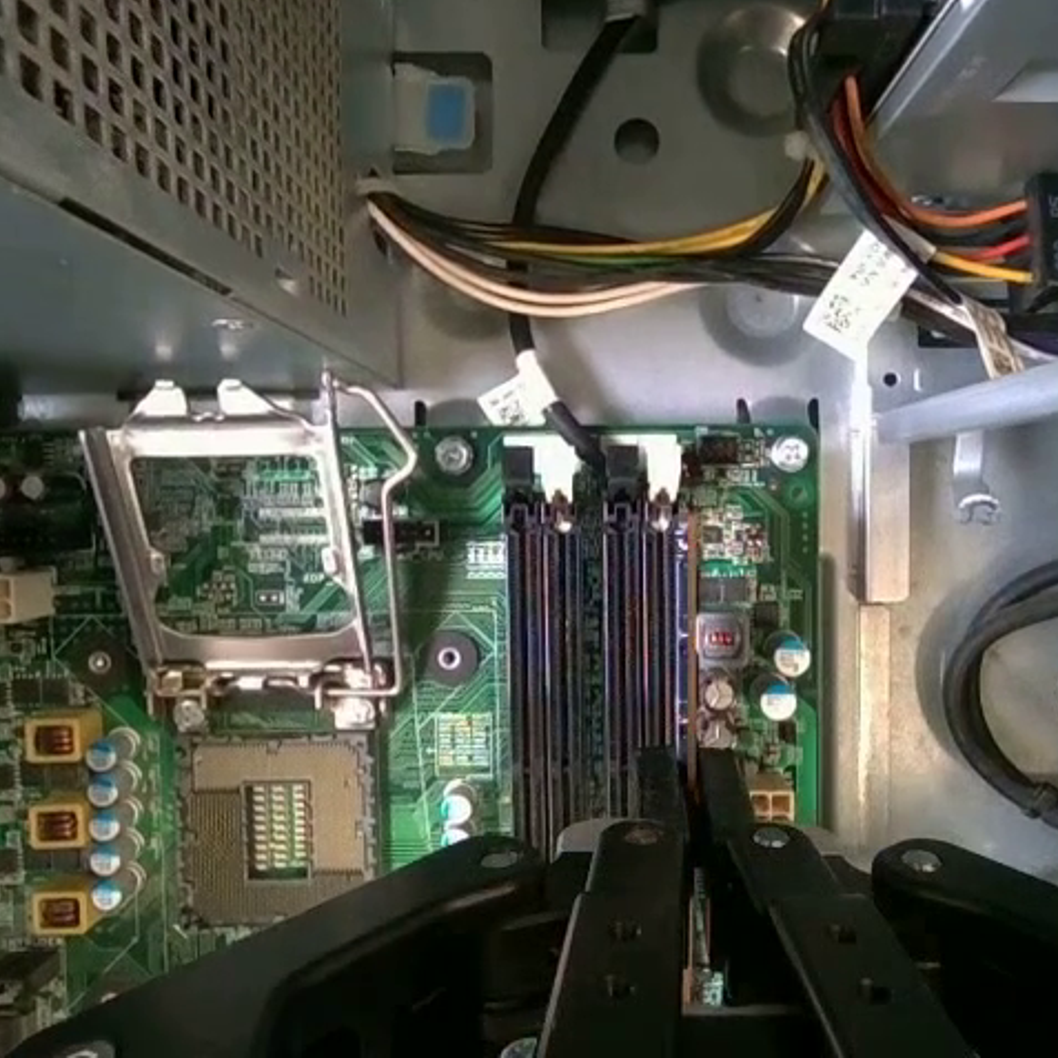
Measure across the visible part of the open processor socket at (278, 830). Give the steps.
Actual size ≈ 4.1 cm
Opposite edges: (184, 834), (374, 827)
Size in pixels = √((374 − 184)² + (834 − 827)²) = 190 px
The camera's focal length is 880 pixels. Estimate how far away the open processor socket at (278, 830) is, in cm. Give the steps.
Depth = focal length × actual size ÷ size in pixels = 880 × 4.1 ÷ 190 = 19.0 cm
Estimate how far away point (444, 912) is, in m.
0.099
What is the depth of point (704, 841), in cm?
13.2
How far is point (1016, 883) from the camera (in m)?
0.103
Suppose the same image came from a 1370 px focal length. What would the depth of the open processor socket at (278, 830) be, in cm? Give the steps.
Depth = focal length × actual size ÷ size in pixels = 1370 × 4.1 ÷ 190 = 29.6 cm
